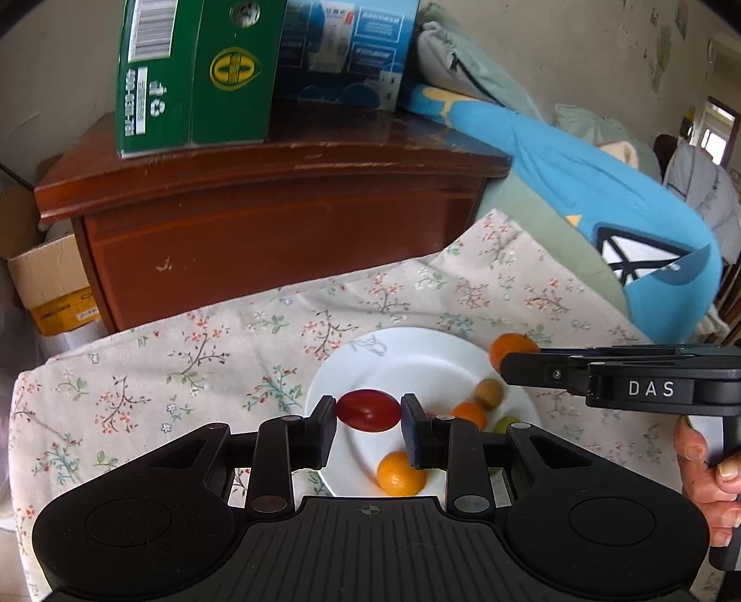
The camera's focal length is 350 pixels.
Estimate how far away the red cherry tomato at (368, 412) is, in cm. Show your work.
Actual size ≈ 1.9 cm
Edges: (368, 389), (368, 432)
Apparent size = 432 − 389 = 43 px
Depth = focal length × actual size / apparent size = 350 × 1.9 / 43 = 15.5 cm
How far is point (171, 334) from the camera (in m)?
0.28
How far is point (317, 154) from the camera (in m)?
0.25
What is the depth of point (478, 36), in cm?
62.8
